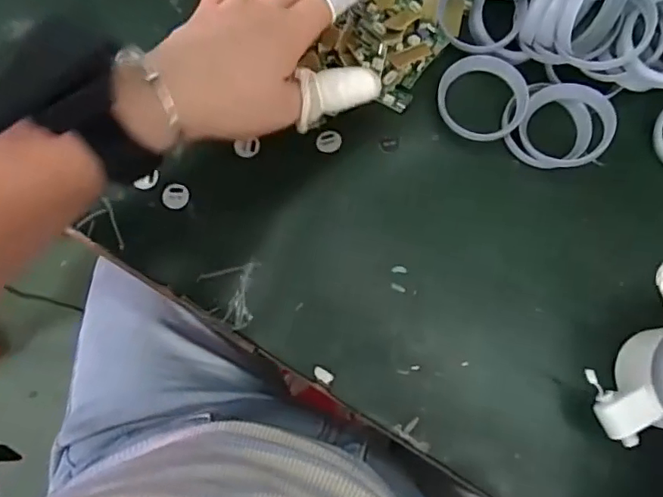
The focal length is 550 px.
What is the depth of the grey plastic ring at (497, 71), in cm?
37.4
